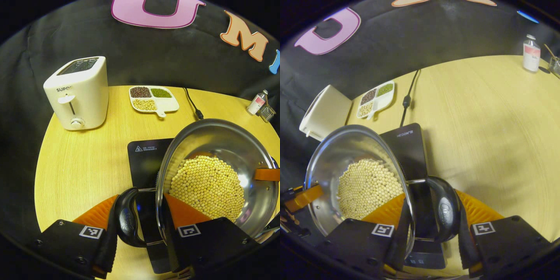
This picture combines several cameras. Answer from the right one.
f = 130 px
What's the camera's distance to the spot at (508, 140)? (Unit: centimeters) Roughly is fine. Answer in a sentence. Answer: From the viewpoint of this photo, the spot at (508, 140) is 17 cm away.
whether the spot at (487, 156) is farther from the viewer than the spot at (340, 188) Answer: No.
what is distance of the spot at (472, 135) to the camera
(Unit: centimeters) Roughly is fine. Answer in a sentence. Answer: Measured from the camera, the spot at (472, 135) is 20 cm away.
